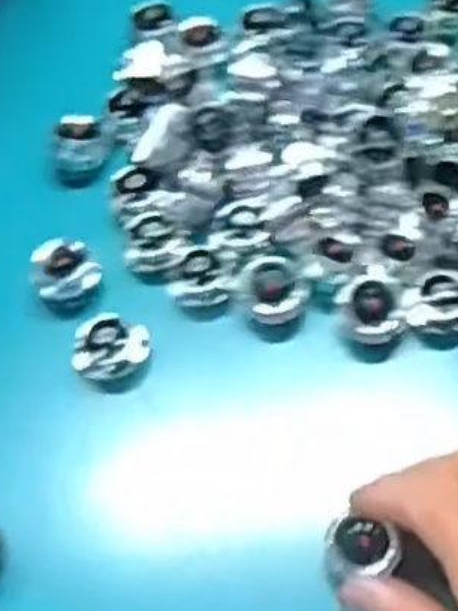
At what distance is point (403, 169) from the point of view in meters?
0.394

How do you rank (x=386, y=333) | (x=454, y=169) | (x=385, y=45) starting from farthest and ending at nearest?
(x=385, y=45), (x=454, y=169), (x=386, y=333)

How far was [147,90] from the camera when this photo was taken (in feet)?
1.421

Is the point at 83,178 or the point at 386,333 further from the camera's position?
the point at 83,178

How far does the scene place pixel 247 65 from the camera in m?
0.427

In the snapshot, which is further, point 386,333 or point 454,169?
point 454,169

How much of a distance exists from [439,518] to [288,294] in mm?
126

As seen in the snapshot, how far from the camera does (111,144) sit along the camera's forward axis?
0.432m

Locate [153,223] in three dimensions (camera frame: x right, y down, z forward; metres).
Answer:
(-0.030, -0.032, 0.401)

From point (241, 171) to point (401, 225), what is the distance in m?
0.068

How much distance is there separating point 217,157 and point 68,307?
0.085 meters

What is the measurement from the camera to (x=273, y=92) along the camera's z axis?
422mm

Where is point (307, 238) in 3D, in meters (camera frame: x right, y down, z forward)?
(0.031, -0.026, 0.389)

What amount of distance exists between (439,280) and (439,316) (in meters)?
0.015

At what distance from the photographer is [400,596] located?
294 mm

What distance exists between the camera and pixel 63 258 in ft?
1.293

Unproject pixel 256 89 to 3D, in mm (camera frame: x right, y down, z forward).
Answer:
(12, -91, 429)

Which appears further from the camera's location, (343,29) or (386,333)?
(343,29)

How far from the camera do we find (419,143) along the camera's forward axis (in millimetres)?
392

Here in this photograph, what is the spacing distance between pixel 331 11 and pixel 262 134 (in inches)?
3.28

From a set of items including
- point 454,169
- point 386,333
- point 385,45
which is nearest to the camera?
point 386,333

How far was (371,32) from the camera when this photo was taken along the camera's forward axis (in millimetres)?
451

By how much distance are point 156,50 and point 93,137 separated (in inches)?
1.78
